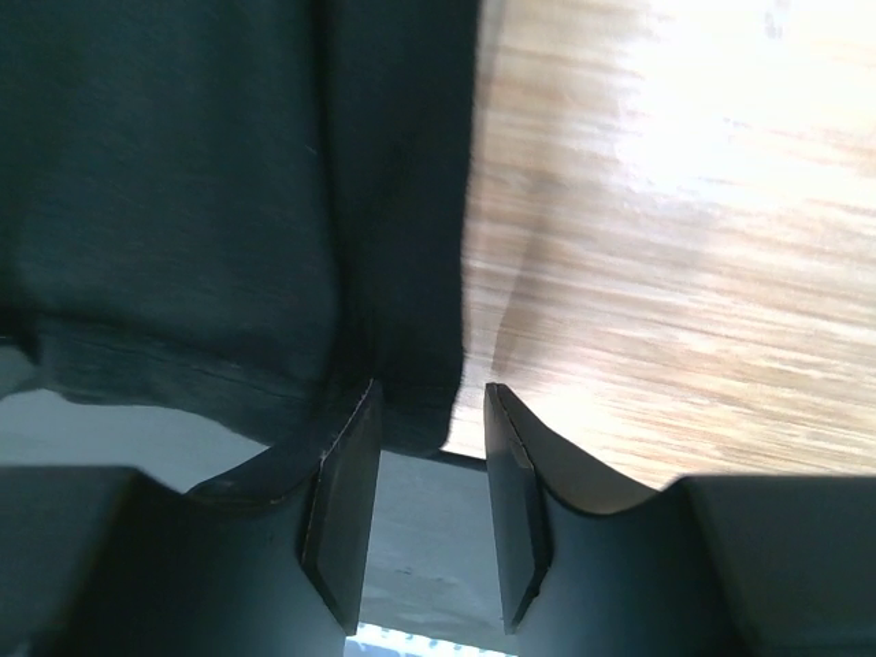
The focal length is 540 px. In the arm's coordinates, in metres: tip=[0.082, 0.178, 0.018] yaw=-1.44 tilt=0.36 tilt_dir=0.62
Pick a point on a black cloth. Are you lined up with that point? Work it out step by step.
Black cloth: at (233, 177)
Where the gripper would land: (434, 379)
Error right in the picture ≈ -0.047 m
Error up in the picture ≈ 0.058 m
Picture right, in the arm's axes = (cos(yaw), sin(yaw)) = (cos(-1.44), sin(-1.44)) = (0.130, -0.991)
Picture up, in the arm's axes = (-sin(yaw), cos(yaw)) = (0.991, 0.130)
Move = error right · picture right + error up · picture up = -0.047 · (0.130, -0.991) + 0.058 · (0.991, 0.130) = (0.051, 0.054) m
Goal = tip + move = (0.082, 0.178) + (0.051, 0.054) = (0.133, 0.232) m
Length of the move = √(0.051² + 0.054²) = 0.074 m
Lined up (within 0.02 m)? 0.074 ≥ 0.02, so no
